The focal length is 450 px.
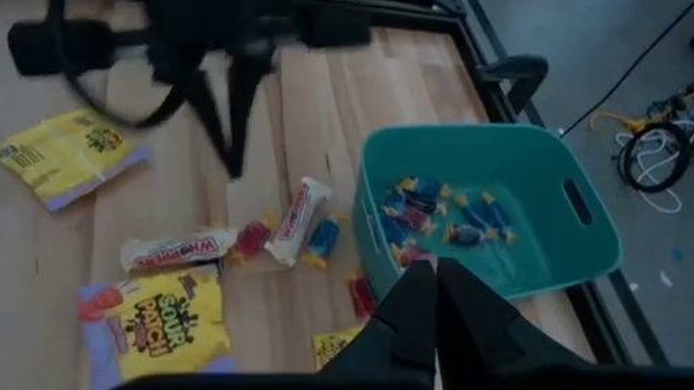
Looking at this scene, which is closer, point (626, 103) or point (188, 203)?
point (188, 203)

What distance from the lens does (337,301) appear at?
344mm

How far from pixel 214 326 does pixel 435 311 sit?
0.842 ft

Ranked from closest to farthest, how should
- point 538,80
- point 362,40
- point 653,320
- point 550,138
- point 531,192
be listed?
1. point 362,40
2. point 550,138
3. point 531,192
4. point 538,80
5. point 653,320

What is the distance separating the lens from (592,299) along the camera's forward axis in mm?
379

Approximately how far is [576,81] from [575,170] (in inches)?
80.19

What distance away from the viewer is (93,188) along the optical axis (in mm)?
340

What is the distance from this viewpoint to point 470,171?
1.382 feet

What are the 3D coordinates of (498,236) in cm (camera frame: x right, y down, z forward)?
(14.3, 3.9, 40.8)

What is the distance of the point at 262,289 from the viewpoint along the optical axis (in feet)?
1.104

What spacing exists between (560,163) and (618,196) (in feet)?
5.286

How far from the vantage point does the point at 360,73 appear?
494 mm

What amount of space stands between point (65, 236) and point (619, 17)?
316.6 cm

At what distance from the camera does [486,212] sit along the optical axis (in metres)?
0.412

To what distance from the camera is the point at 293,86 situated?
45.7 cm

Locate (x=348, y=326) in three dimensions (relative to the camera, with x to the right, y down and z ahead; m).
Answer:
(0.002, 0.099, 0.336)

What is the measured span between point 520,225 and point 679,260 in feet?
5.405

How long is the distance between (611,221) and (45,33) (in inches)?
15.68

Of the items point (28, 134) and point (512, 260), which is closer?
point (28, 134)

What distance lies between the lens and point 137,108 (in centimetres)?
39.7

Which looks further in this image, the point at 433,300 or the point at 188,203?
the point at 188,203

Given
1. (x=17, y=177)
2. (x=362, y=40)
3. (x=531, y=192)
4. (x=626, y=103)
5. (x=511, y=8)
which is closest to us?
(x=362, y=40)

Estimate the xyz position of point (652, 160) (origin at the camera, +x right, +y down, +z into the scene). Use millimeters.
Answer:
(1339, -150, 1852)
